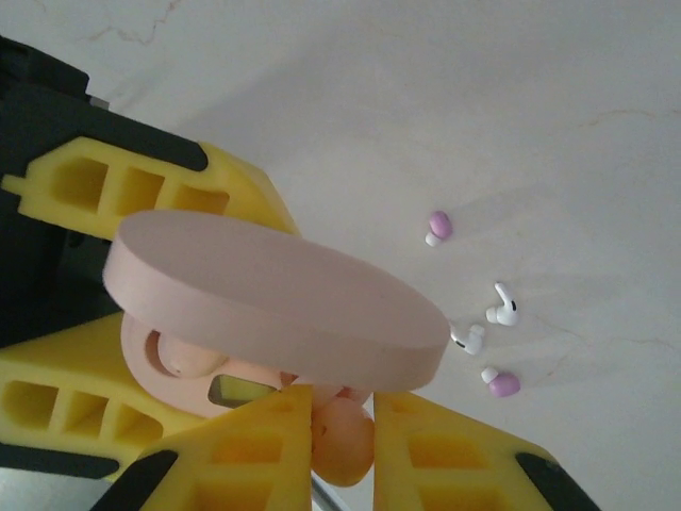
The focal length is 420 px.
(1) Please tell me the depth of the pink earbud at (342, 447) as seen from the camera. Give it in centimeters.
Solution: About 8 centimeters.
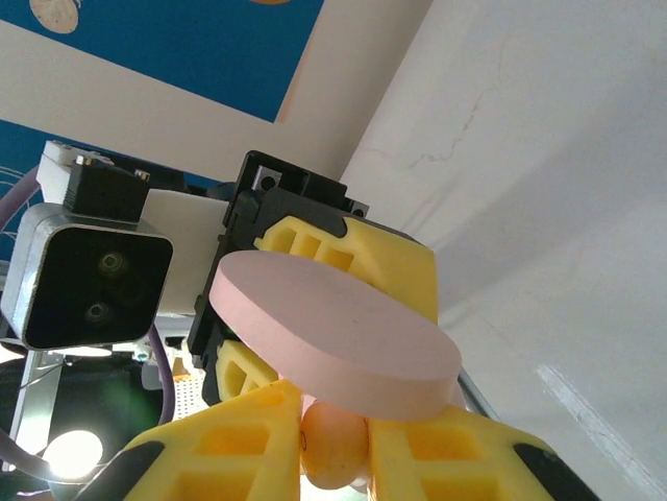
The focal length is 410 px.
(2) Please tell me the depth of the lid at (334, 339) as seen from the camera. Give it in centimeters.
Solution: About 7 centimeters.
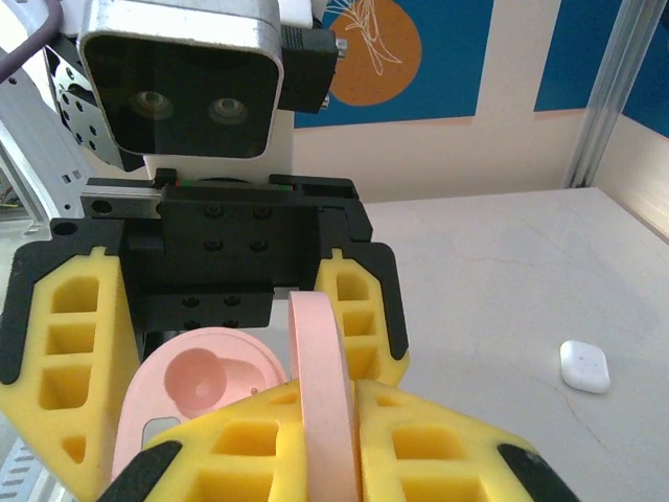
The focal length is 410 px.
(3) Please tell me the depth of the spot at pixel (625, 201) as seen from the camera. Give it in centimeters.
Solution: About 72 centimeters.
